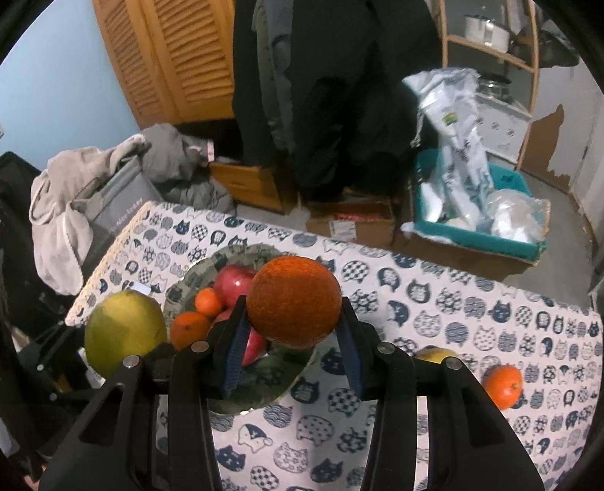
Q1. The point at (349, 202) — depth?
A1. 76.8 centimetres

Q2. I'm wondering how far the point at (369, 72) is from the point at (386, 79).
A2. 3.9 centimetres

Q3. I'd like the distance from the camera to the point at (369, 72).
A3. 37.3 centimetres

Q4. At what distance from the camera does the point at (386, 79) appear?
A4. 37.6 centimetres

Q5. Identify the one closer to the camera: the point at (350, 410) or the point at (487, 203).
A5. The point at (350, 410)

Q6. how far apart the point at (487, 203) and the point at (271, 439)
A6. 57.4 centimetres

